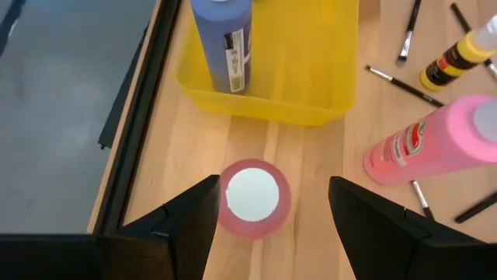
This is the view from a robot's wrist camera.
In the left-right direction, the shallow yellow tray located at (311, 71) is displaced from the claw by 2.7 inches to the right.
Relative to the end effector, the upright blue bottle located at (226, 39) falls on the left.
The upright blue bottle located at (226, 39) lies ahead of the gripper tips, along the gripper axis, by 5.2 inches.
The fingertips would draw even with the shallow yellow tray located at (311, 71) after a forward move of 9.8 inches.
